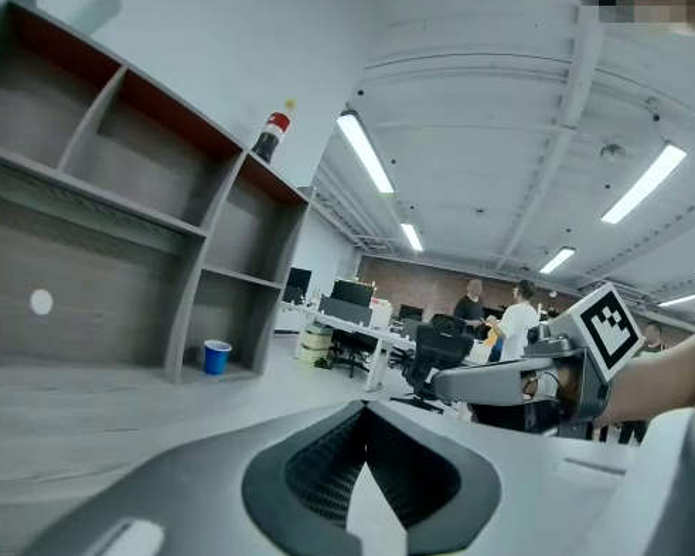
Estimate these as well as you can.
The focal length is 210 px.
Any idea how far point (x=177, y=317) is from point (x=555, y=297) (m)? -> 5.906 metres
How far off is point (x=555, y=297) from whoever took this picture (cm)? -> 354.0 centimetres
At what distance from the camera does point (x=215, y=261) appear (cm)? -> 55.8 centimetres
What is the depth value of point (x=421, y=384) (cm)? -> 179.8 centimetres
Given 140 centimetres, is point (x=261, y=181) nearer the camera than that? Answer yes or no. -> yes
